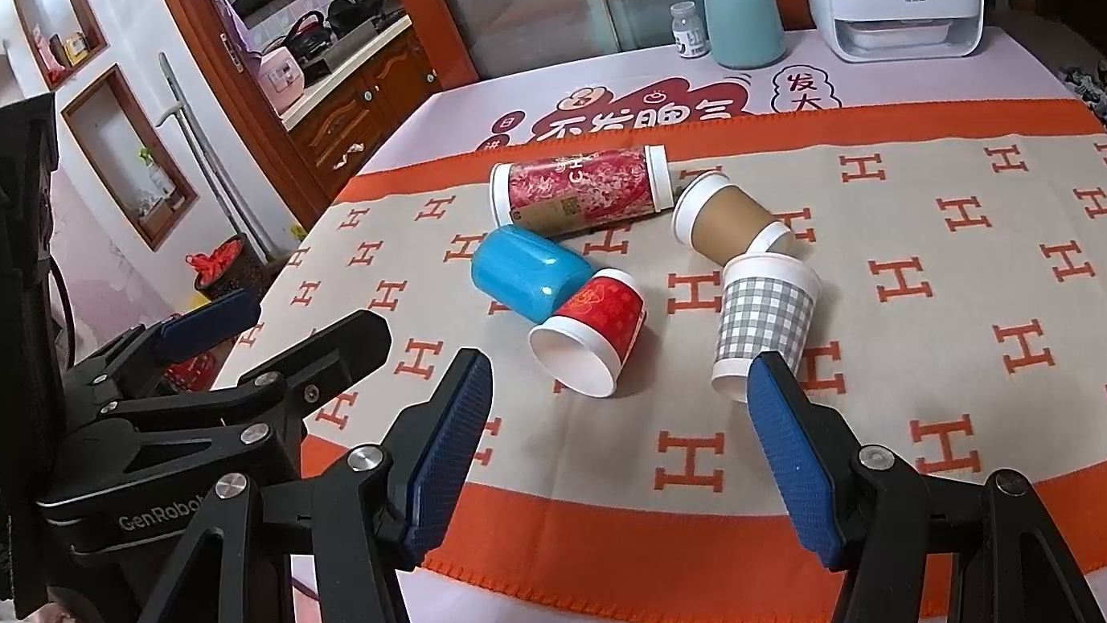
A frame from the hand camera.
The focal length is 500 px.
To reach the red paper cup seen at [581, 346], the grey checked paper cup seen at [768, 291] would have to move horizontally in the image, toward the left.
The grey checked paper cup seen at [768, 291] sits, compared with the blue cup seen at [527, 272], to the right in the photo.
